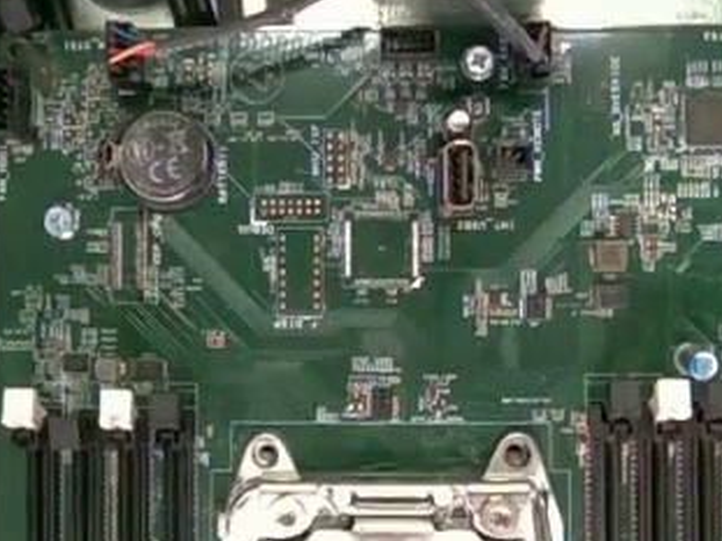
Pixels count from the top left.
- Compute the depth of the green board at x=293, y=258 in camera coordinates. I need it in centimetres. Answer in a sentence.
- In this image, the depth of the green board at x=293, y=258 is roughly 20.7 cm.
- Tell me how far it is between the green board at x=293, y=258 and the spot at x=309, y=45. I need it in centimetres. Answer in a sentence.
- The vector from the green board at x=293, y=258 to the spot at x=309, y=45 has a length of 4.9 cm.
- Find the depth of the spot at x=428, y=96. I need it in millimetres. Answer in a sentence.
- Relative to the camera, the spot at x=428, y=96 sits at a depth of 208 mm.
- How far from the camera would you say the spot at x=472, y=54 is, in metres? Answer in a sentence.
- The camera is separated from the spot at x=472, y=54 by 0.206 m.
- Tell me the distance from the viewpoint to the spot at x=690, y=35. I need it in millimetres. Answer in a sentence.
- Measured from the camera, the spot at x=690, y=35 is 208 mm away.
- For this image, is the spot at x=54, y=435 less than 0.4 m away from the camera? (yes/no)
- Yes.
